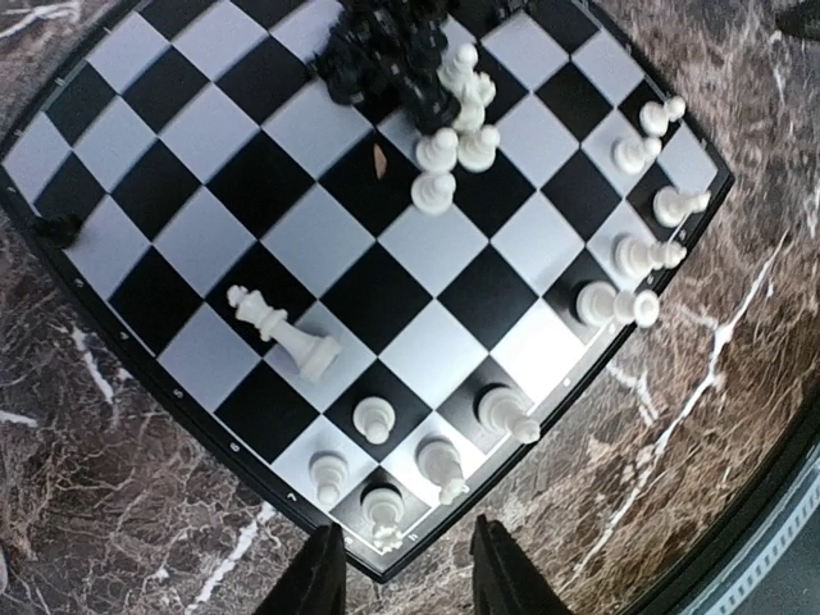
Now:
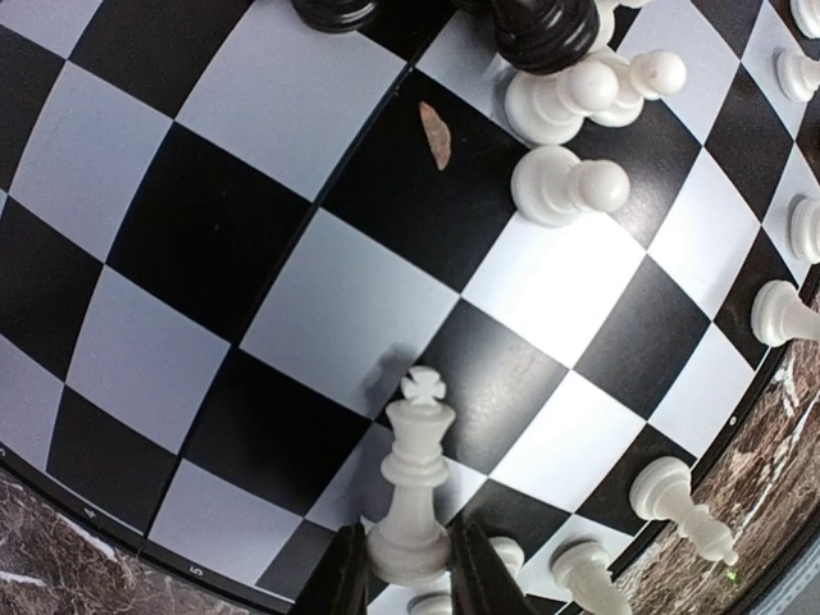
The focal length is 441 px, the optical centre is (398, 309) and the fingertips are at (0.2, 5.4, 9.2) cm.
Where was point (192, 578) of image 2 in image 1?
[173, 400]
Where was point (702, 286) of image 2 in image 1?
[532, 272]
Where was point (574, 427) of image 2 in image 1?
[435, 339]
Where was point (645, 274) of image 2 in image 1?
[487, 254]
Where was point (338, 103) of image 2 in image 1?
[337, 137]
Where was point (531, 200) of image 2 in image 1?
[418, 198]
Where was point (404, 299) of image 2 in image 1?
[348, 235]
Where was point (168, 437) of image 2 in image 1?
[201, 285]
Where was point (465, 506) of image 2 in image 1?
[361, 375]
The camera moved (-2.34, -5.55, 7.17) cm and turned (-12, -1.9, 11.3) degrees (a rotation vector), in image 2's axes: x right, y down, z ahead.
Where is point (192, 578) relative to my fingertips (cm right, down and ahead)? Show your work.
Same point in image 1: (173, 400)
Lens distortion: too large to triangulate
Depth ≈ 9.8 cm
Right of the camera ≈ -5.8 cm
Down from the camera ≈ 7.5 cm
Offset = (right, down, depth) - fingertips = (-5.8, 7.5, 9.8) - (0.2, 5.4, 9.2) = (-6.0, 2.1, 0.6) cm
Would closing now pinch that exact spot? no
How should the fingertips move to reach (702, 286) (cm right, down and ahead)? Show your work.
Same point in image 1: (532, 272)
Lens distortion: too large to triangulate
Depth ≈ 9.2 cm
Right of the camera ≈ 7.6 cm
Down from the camera ≈ -0.6 cm
Offset = (right, down, depth) - fingertips = (7.6, -0.6, 9.2) - (0.2, 5.4, 9.2) = (7.4, -6.0, 0.0) cm
Would closing now pinch that exact spot? no
